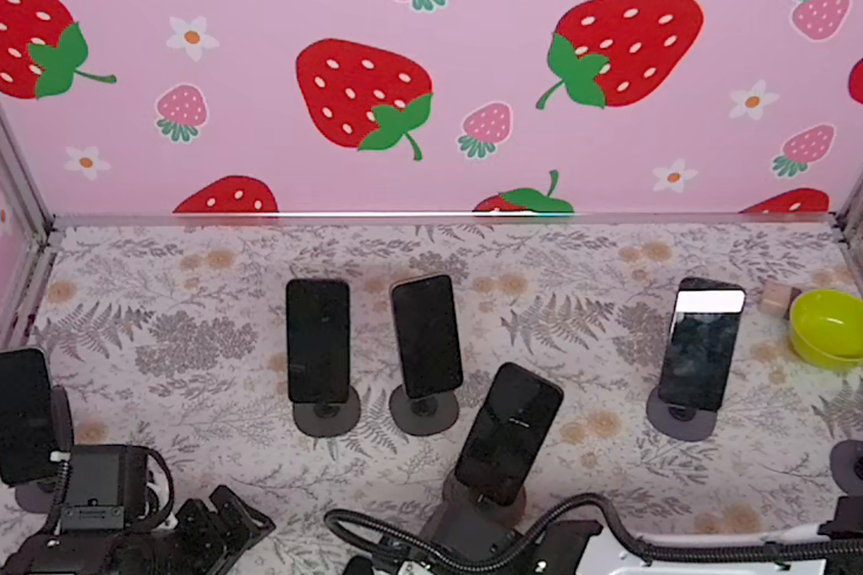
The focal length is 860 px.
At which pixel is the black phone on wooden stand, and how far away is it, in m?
(499, 448), 1.022 m
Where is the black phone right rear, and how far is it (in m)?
(705, 322), 0.958 m
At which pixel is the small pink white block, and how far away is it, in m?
(775, 296), 1.120 m
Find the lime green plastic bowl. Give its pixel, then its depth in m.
(834, 329), 1.104 m
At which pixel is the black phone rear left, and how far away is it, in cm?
(319, 322), 95.5 cm
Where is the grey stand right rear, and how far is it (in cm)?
(683, 424), 102.2 cm
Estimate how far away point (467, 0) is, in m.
1.02
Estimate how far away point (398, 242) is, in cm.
121.2
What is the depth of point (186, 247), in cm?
121.0
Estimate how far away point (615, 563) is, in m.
0.60
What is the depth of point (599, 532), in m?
0.63
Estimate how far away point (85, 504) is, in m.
0.68
